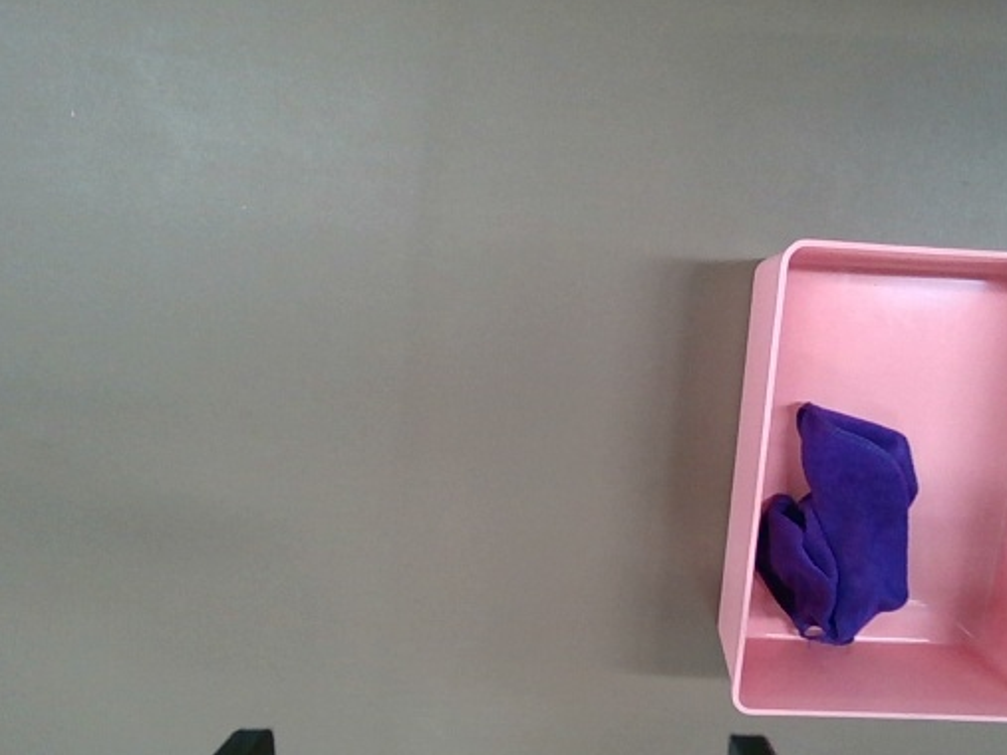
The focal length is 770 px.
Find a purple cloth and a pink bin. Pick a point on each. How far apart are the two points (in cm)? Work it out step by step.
Purple cloth: pixel (831, 559), depth: about 55.5 cm
Pink bin: pixel (1004, 360), depth: about 58.1 cm
Offset across the image: about 20.5 cm
Depth offset = 58.1 - 55.5 = 2.6 cm
Distance = sqrt(offset across the image^2 + depth offset^2) = sqrt(20.5^2 + 2.6^2) = 20.7 cm
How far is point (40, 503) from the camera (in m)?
0.602
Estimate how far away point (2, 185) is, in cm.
54.2
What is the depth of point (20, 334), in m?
0.569
